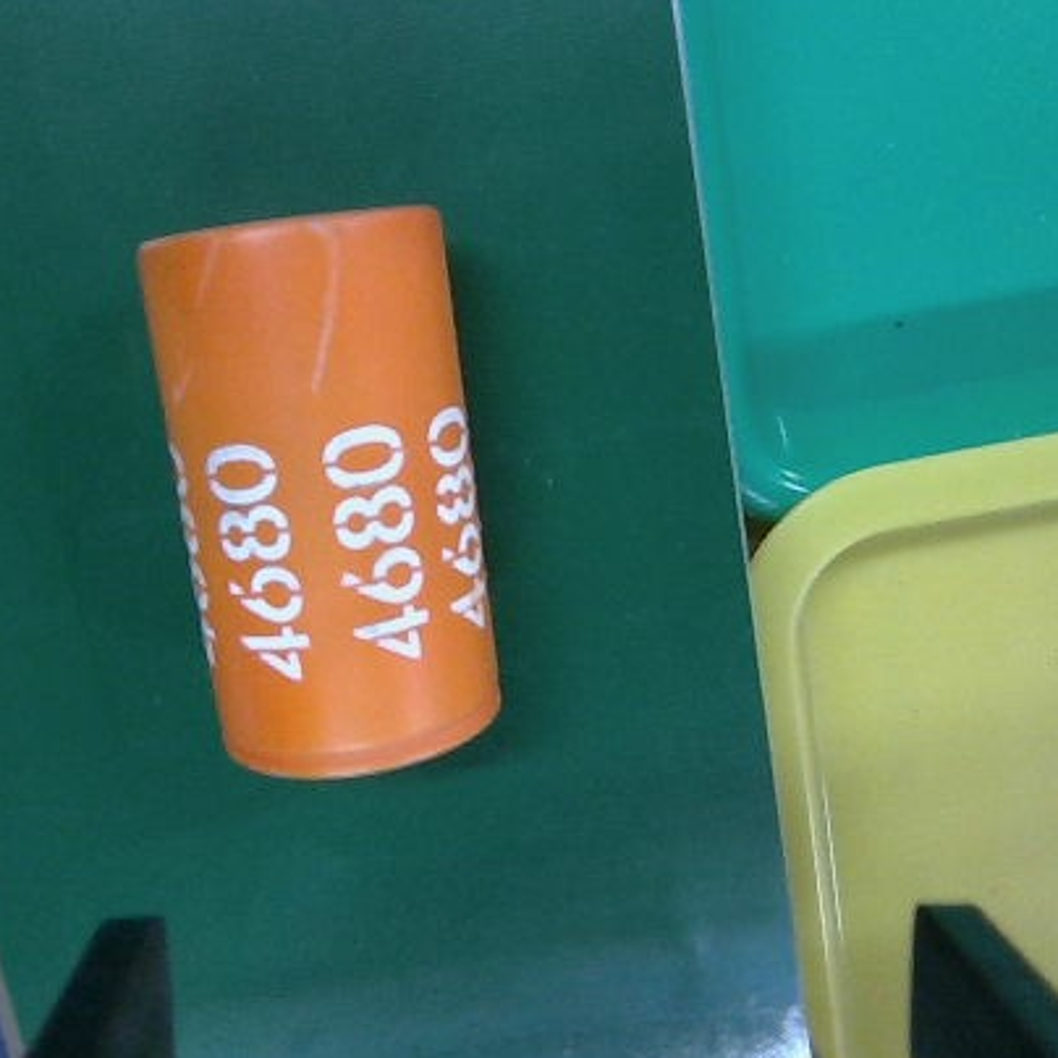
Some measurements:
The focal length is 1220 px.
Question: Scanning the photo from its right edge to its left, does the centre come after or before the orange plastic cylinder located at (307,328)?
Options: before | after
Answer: before

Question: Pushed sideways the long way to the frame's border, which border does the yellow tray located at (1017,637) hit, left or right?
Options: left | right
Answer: left

